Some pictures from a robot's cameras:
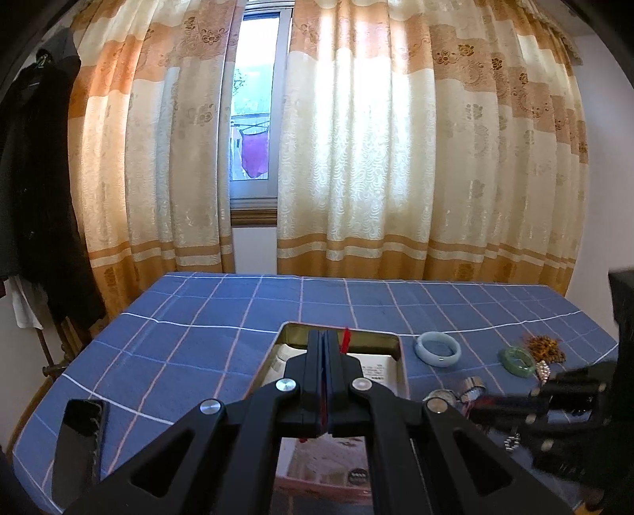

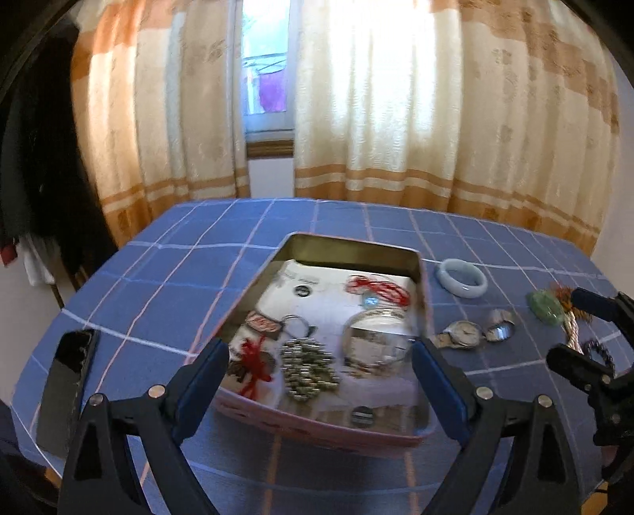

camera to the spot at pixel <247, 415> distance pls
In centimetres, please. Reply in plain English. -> Around 12.8 cm.
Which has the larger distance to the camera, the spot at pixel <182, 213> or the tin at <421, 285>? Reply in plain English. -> The spot at pixel <182, 213> is further.
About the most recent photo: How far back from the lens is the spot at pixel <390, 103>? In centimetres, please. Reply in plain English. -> The camera is 59.1 cm from the spot at pixel <390, 103>.
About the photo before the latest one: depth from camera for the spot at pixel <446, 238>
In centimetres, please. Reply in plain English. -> Roughly 85.2 cm.
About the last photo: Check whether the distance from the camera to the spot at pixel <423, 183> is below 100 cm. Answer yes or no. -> Yes
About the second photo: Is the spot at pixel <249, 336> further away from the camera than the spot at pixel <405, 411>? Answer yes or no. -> Yes
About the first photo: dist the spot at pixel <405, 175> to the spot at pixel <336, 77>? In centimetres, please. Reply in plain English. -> Somewhere around 42.9 cm.
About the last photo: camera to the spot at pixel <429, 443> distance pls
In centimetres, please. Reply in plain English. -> About 12.8 cm from the camera.
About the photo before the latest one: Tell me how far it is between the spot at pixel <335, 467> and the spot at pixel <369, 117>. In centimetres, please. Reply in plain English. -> Close to 86.6 cm.
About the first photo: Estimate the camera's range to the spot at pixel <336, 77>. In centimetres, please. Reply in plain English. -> 60.1 cm or so.
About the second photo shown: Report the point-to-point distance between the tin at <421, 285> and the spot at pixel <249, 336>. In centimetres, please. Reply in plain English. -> approx 16.1 cm
